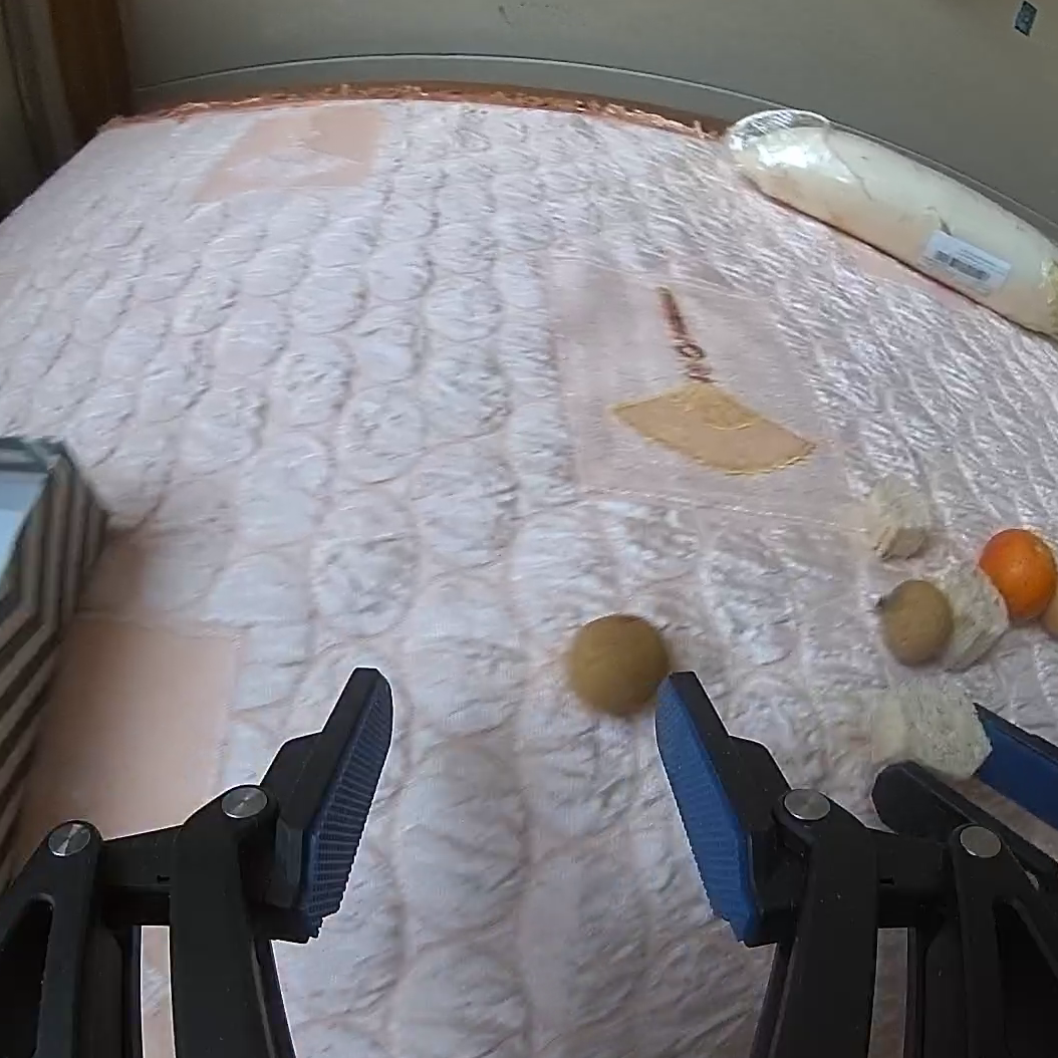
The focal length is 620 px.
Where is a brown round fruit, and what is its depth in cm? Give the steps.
Location: (617, 665)
Endpoints: (590, 712), (641, 616)
Span in pixels = sqrt((641 - 590)**2 + (712 - 616)**2) = 109 px
Actual span ~ 2.6 cm
Distance from the camera = focal length * actual span / span in pixels = 620 * 2.6 / 109 = 14.8 cm
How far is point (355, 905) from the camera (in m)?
0.117
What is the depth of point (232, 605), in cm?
15.2
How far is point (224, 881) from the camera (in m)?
0.060
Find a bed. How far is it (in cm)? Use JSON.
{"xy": [379, 336], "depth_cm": 21.3}
